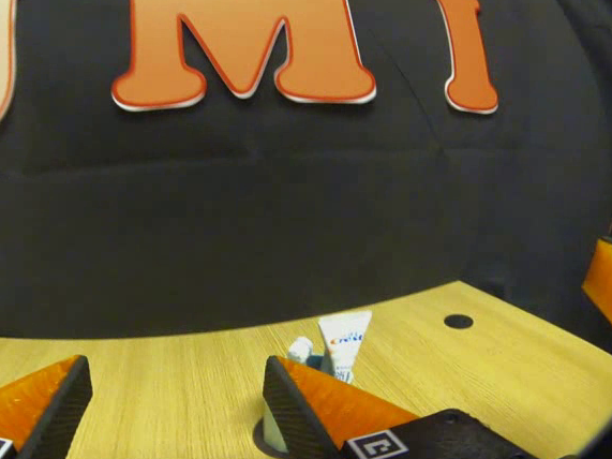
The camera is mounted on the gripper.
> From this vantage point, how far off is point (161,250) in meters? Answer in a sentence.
The depth of point (161,250) is 0.413 meters.
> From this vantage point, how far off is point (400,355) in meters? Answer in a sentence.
The depth of point (400,355) is 0.526 meters.
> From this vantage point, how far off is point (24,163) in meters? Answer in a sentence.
The depth of point (24,163) is 0.307 meters.
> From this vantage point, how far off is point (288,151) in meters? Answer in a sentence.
The depth of point (288,151) is 0.430 meters.
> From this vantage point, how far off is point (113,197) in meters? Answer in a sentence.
The depth of point (113,197) is 0.367 meters.
